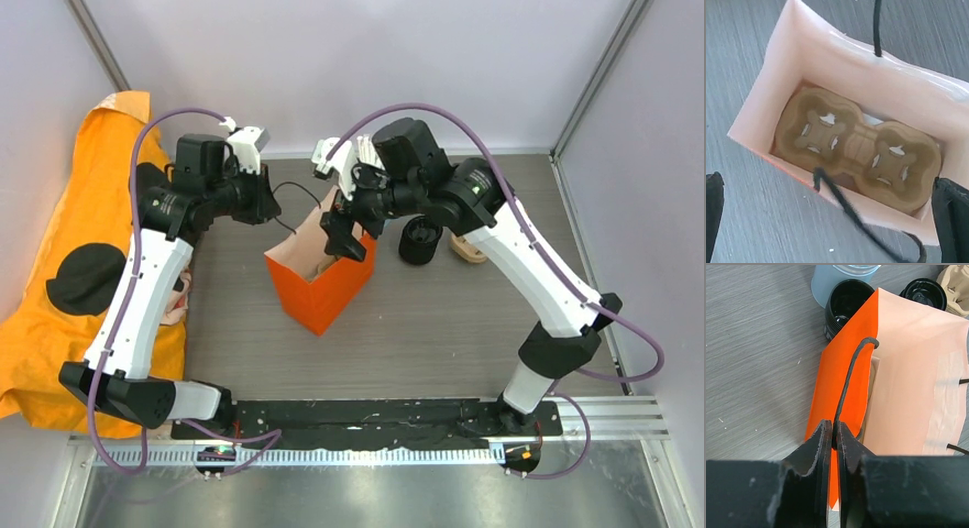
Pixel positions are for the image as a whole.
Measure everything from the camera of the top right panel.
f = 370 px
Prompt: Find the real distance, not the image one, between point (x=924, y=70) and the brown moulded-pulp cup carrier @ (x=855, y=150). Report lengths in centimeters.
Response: ~21.8 cm

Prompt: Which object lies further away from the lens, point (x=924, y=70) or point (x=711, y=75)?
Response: point (x=711, y=75)

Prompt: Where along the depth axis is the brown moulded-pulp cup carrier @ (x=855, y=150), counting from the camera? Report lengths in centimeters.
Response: ~48.0 cm

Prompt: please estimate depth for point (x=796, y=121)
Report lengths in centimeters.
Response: ~48.5 cm

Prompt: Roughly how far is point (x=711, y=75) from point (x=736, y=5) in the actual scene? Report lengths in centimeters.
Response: ~11.0 cm

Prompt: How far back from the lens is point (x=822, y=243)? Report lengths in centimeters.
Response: ~49.4 cm

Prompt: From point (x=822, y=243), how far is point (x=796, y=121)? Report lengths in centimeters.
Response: ~17.0 cm

